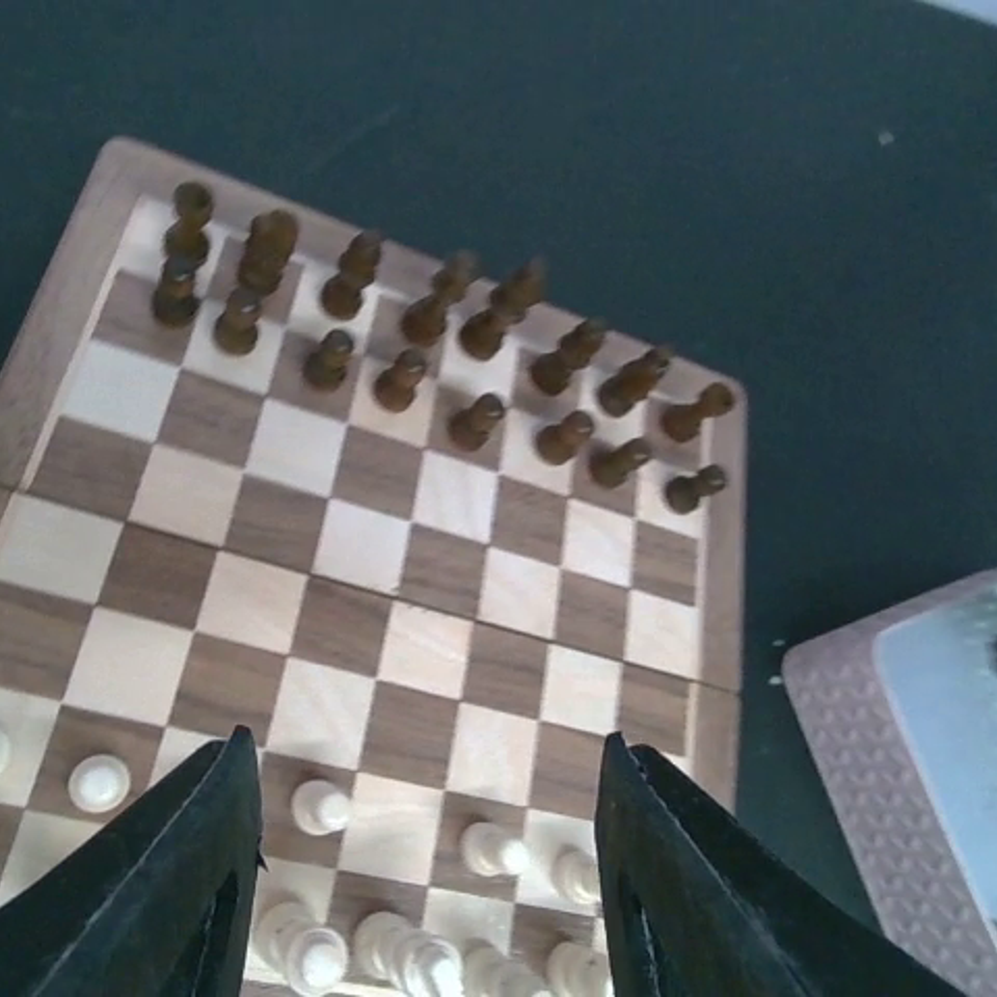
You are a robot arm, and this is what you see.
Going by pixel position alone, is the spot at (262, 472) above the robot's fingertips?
yes
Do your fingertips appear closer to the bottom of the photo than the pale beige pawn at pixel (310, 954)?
no
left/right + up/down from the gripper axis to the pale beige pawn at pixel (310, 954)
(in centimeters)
left 3.0, then down 11.2
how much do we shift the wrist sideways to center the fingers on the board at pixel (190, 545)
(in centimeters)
left 7.9
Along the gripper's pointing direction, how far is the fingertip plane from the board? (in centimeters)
15.8
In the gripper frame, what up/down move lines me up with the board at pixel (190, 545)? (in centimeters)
down 5.4
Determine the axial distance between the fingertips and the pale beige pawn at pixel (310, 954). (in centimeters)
5.7
